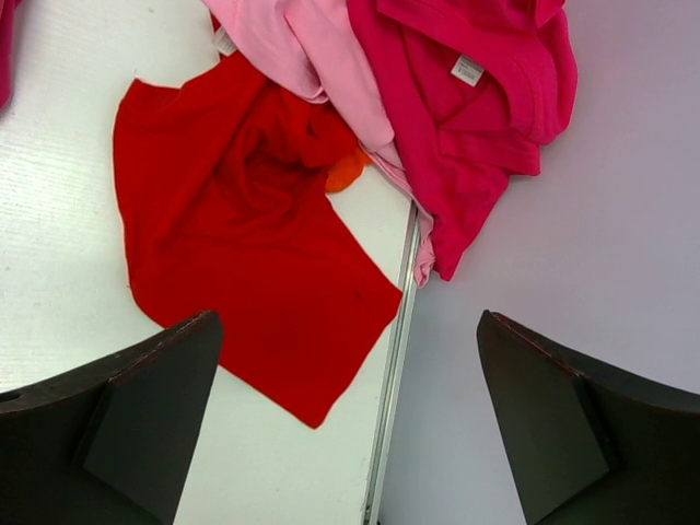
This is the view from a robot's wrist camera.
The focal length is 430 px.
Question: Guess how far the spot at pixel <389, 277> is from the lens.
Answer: 453 millimeters.

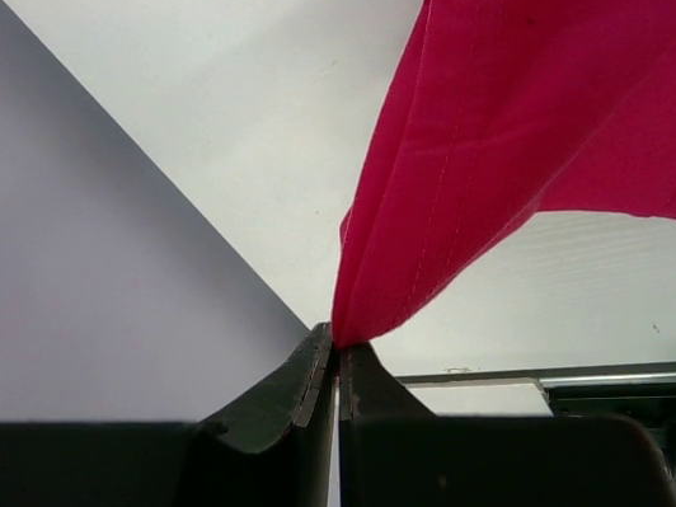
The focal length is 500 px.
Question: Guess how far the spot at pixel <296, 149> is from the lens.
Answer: 257 millimeters.

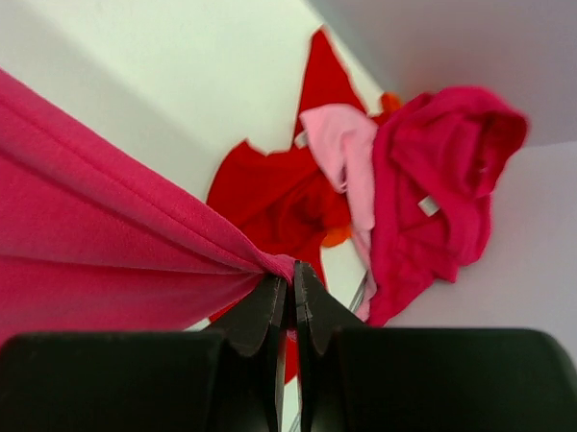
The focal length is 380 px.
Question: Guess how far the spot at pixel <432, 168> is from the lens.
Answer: 502 millimeters.

